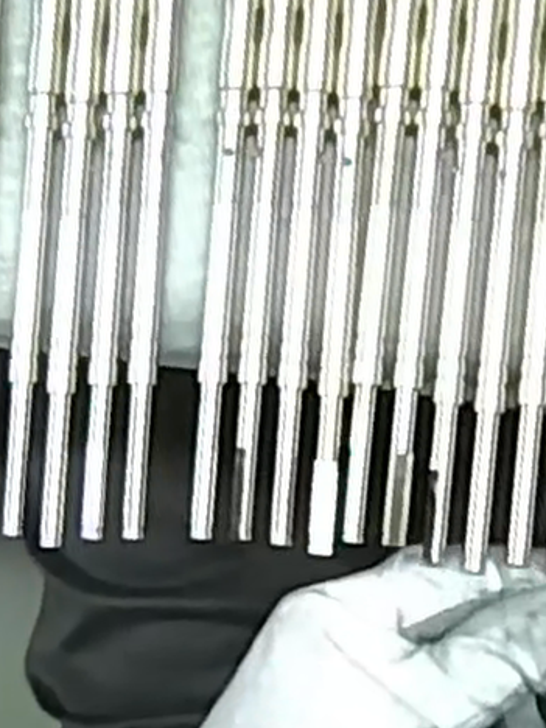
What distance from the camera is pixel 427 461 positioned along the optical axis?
285 millimetres

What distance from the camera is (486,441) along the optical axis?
11.21 inches

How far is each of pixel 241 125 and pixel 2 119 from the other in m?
0.063

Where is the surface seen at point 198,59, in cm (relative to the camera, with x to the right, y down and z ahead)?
(-1.9, -7.9, 30.0)

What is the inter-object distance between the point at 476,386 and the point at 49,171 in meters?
0.119

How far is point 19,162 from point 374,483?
0.121 metres

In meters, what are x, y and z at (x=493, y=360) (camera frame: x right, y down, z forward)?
(0.053, -0.001, 0.286)

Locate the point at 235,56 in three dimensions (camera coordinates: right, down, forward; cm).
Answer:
(-1.0, -7.8, 29.3)

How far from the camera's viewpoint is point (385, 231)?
289 millimetres

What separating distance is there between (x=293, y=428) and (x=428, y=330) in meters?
0.041

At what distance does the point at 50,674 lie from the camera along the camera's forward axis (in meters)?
0.480

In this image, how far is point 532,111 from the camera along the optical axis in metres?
0.289

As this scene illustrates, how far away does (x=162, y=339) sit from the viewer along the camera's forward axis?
0.291m

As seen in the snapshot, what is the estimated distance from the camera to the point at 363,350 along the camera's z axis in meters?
0.287

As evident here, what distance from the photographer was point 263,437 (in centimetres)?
28.6

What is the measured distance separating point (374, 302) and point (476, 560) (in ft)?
0.218

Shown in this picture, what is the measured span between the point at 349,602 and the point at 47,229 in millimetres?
120

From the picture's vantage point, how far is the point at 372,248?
28.9 cm
